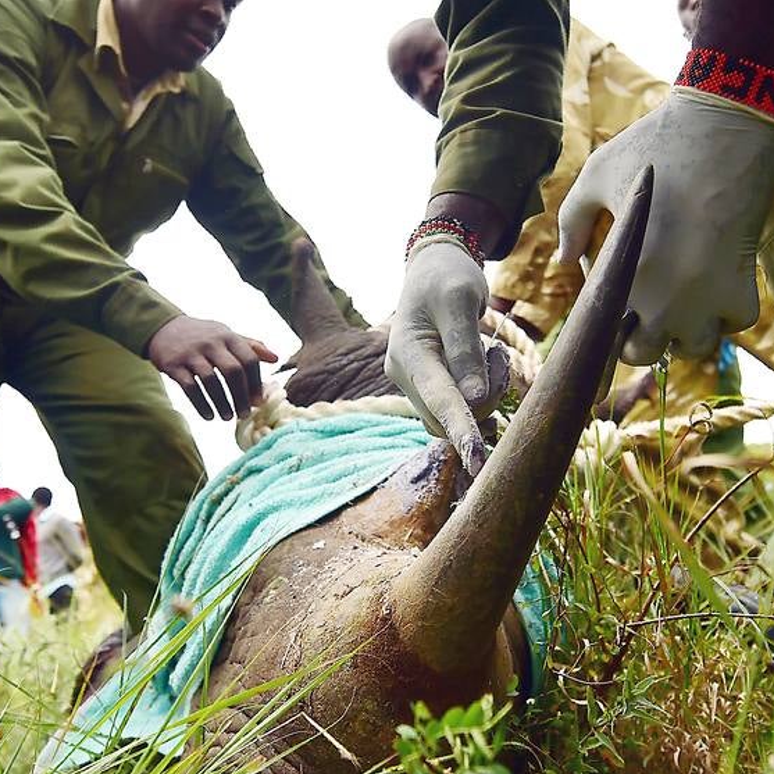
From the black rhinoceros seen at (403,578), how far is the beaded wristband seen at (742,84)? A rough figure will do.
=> 16 in
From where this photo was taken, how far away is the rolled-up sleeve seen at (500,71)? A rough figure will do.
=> 53 in
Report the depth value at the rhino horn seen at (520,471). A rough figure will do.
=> 36 in
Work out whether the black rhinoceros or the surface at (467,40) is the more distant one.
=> the surface at (467,40)
